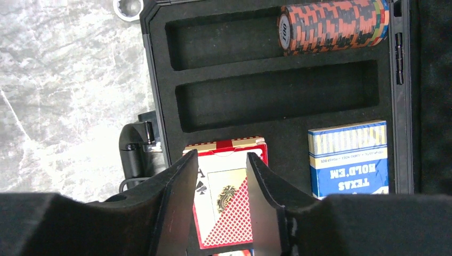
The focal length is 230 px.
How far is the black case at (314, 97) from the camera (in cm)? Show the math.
Physical span ~ 21.9 cm
Edge pixels: (154, 97), (411, 97)
Span in pixels = 411 - 154 = 257 px
Distance = focal length * physical span / span in pixels = 230 * 21.9 / 257 = 19.6 cm
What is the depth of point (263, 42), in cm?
21.1
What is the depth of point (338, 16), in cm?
17.4
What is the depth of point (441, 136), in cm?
19.5
